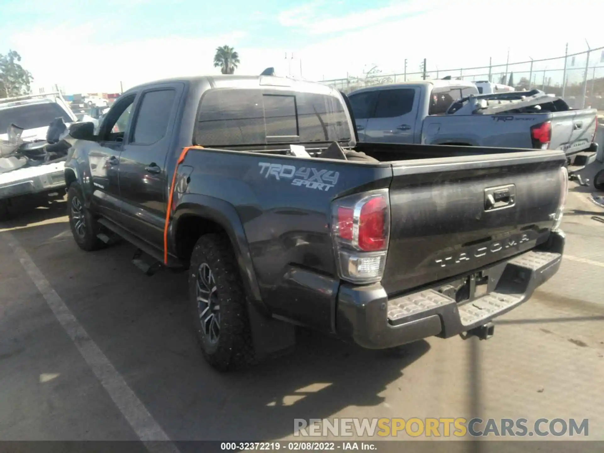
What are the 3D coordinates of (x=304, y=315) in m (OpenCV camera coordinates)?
(0.01, 0.46, 2.51)

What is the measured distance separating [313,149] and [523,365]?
2.38 m

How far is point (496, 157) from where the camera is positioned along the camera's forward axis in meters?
2.66

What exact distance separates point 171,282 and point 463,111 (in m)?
5.34

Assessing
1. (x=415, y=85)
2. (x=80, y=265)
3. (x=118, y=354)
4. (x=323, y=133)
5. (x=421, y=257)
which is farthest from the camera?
(x=415, y=85)

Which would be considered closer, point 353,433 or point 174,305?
point 353,433

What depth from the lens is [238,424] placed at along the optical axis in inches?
111

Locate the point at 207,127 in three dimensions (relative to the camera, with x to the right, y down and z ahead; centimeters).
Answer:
(-72, -75, 366)

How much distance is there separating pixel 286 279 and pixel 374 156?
2.36m

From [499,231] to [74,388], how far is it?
292 centimetres

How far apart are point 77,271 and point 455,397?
4.37 metres

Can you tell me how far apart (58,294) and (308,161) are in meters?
3.59

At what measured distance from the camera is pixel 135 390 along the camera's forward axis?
125 inches

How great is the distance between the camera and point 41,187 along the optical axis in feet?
25.0

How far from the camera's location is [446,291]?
8.89 feet

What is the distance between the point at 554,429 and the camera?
2.68m

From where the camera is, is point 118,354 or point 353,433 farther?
point 118,354

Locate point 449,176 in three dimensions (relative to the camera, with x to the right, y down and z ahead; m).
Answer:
(0.75, -0.26, 2.46)

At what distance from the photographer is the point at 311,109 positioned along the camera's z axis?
14.1ft

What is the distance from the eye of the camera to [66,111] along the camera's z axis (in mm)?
9914

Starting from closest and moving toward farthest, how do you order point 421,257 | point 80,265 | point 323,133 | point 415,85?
point 421,257 < point 323,133 < point 80,265 < point 415,85

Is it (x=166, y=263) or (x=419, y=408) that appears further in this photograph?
(x=166, y=263)

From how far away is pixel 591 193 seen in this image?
26.7 feet
